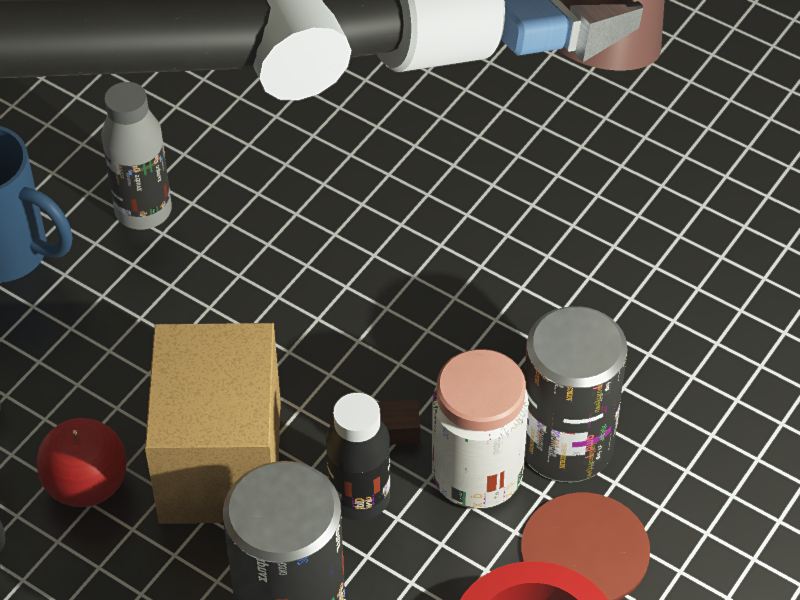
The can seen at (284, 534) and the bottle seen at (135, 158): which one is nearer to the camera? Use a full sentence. Comparing the can seen at (284, 534) with the bottle seen at (135, 158), the nearer to the camera is the can.
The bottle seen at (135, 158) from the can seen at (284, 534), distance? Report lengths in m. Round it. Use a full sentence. The bottle seen at (135, 158) and the can seen at (284, 534) sit about 0.4 meters from each other.
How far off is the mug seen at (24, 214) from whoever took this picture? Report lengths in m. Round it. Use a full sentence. In camera coordinates, the mug seen at (24, 214) has a depth of 1.5 meters.
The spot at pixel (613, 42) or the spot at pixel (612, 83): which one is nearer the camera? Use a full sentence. Comparing how far the spot at pixel (613, 42) and the spot at pixel (612, 83) are from the camera, the nearer is the spot at pixel (613, 42).
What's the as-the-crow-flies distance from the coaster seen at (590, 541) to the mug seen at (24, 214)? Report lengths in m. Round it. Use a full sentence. Measured point to point, the coaster seen at (590, 541) and the mug seen at (24, 214) are 0.5 meters apart.
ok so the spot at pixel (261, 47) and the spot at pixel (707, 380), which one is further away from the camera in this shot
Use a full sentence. Comparing the spot at pixel (707, 380) and the spot at pixel (261, 47), the more distant object is the spot at pixel (707, 380).
